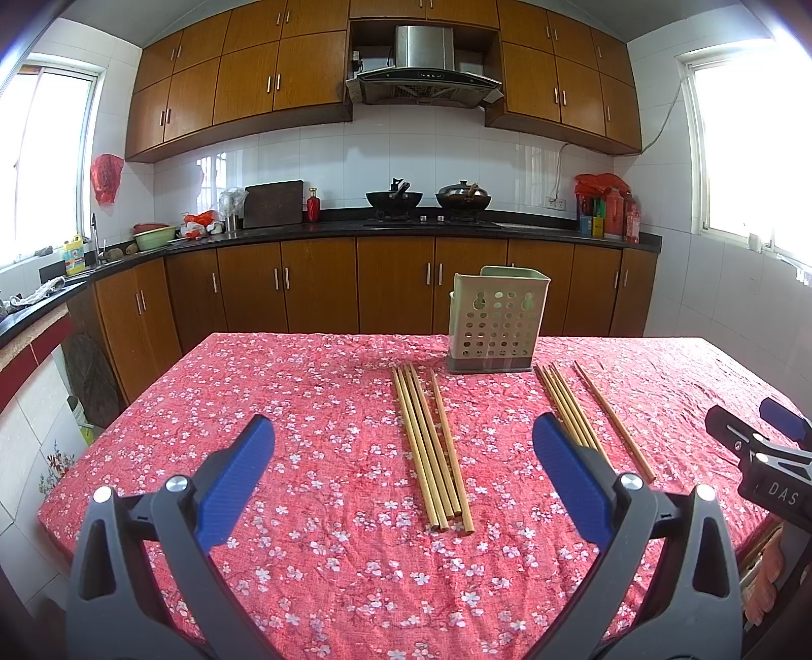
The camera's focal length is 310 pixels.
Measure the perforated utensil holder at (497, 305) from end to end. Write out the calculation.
True span ~ 15.7 cm
Endpoints: (495, 372), (501, 266)
Span in the image = sqrt((501 - 495)**2 + (372 - 266)**2) = 106 px
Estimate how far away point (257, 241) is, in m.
1.403
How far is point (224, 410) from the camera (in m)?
0.337
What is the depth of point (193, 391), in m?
0.367
